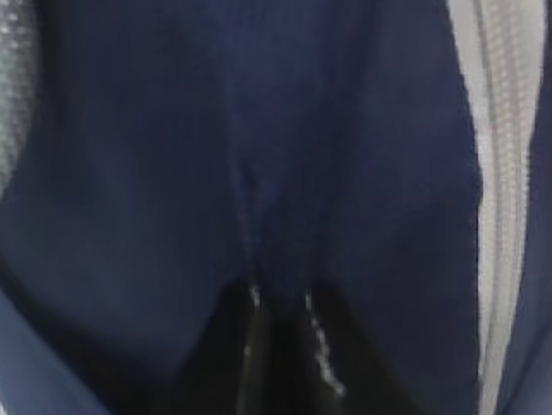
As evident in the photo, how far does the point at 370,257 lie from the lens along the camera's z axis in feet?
0.385

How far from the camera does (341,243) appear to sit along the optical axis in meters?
0.114

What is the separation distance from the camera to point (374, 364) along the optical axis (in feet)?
0.313

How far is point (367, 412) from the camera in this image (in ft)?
0.282

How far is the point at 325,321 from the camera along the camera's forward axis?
0.105m

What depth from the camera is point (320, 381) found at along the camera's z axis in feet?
0.300

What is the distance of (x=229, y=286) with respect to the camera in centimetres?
11.7

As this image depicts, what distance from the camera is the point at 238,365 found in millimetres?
94
